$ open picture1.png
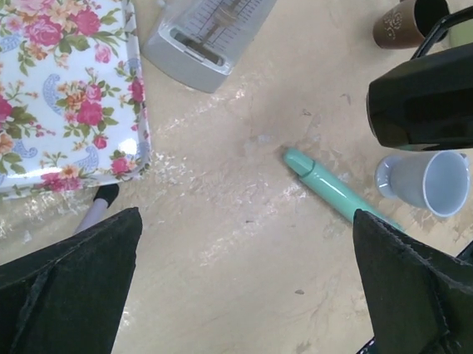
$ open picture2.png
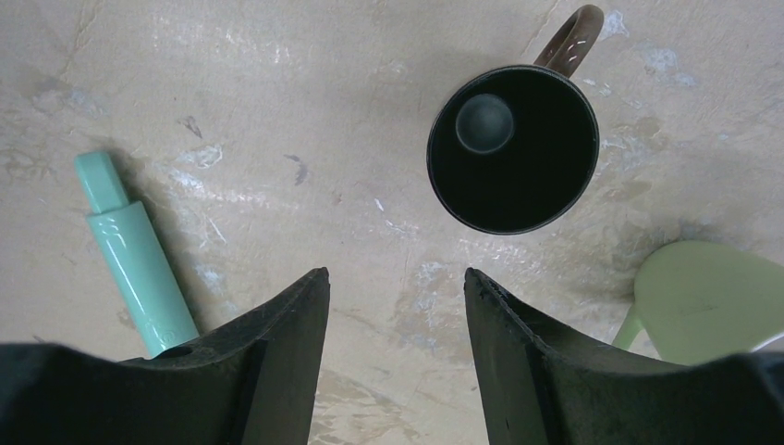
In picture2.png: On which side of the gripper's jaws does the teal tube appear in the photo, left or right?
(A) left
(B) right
(A) left
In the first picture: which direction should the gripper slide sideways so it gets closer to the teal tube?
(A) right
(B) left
(A) right
